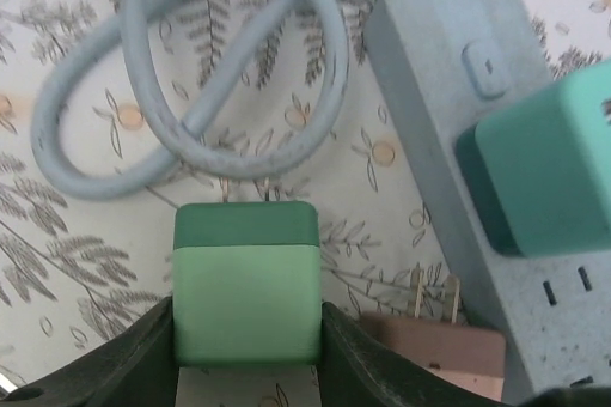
Depth of the strip from the viewer?
Answer: Estimated at 5.6 inches.
Quick sanity check: is the teal plug at pixel 557,165 closer than 2 inches to the end effector tips? (yes/no)
Answer: no
Work out how far the gripper fingertips are from the green plug at pixel 246,284.
Answer: Distance is 0.9 inches.
The strip, left of the hand or right of it?
Answer: Right, I think.
How far away does the pink plug at pixel 456,347 sit from the point where this was shot?
Answer: It's about 5.5 inches away.
My fingers vs the pink plug at pixel 456,347: how far apart, left to right?
Answer: From here, 2.4 inches right.
